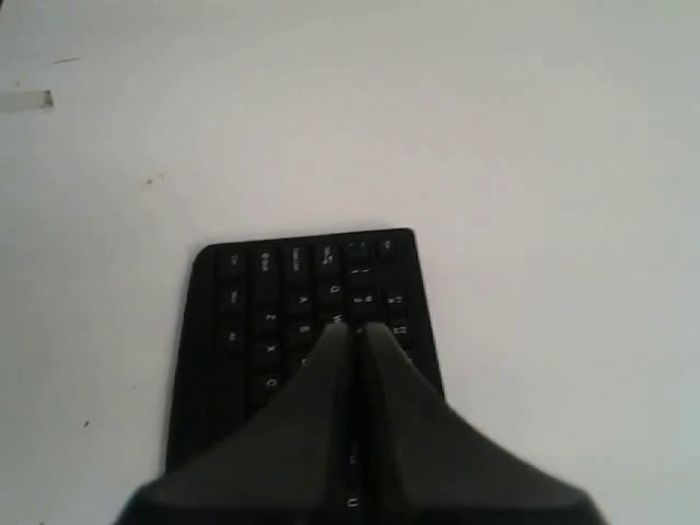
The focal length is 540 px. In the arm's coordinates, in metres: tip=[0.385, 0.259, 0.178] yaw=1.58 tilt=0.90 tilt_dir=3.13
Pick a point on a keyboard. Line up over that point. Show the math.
Keyboard: at (264, 298)
Spot straight below the gripper: (328, 493)
Error right in the image ≈ -0.041 m
Error up in the image ≈ 0.100 m
Image right, in the arm's axes = (cos(yaw), sin(yaw)) = (cos(1.58), sin(1.58)) = (-0.009, 1.000)
Image up, in the arm's axes = (-sin(yaw), cos(yaw)) = (-1.000, -0.009)
Move = error right × image right + error up × image up = -0.041 × (-0.009, 1.000) + 0.100 × (-1.000, -0.009) = (-0.100, -0.042) m
New position = tip + move = (0.385, 0.259) + (-0.100, -0.042) = (0.285, 0.217) m
Distance to move = √((-0.100)² + (-0.042)²) = 0.108 m
Lined up already (within 0.02 m)? 0.108 ≥ 0.02, so no
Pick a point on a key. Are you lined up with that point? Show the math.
Key: at (295, 263)
Spot straight below the gripper: (328, 493)
Error right in the image ≈ -0.024 m
Error up in the image ≈ 0.124 m
Image right, in the arm's axes = (cos(yaw), sin(yaw)) = (cos(1.58), sin(1.58)) = (-0.009, 1.000)
Image up, in the arm's axes = (-sin(yaw), cos(yaw)) = (-1.000, -0.009)
Move = error right × image right + error up × image up = -0.024 × (-0.009, 1.000) + 0.124 × (-1.000, -0.009) = (-0.124, -0.025) m
New position = tip + move = (0.385, 0.259) + (-0.124, -0.025) = (0.261, 0.234) m
Distance to move = √((-0.124)² + (-0.025)²) = 0.126 m
Lined up (within 0.02 m)? 0.126 ≥ 0.02, so no
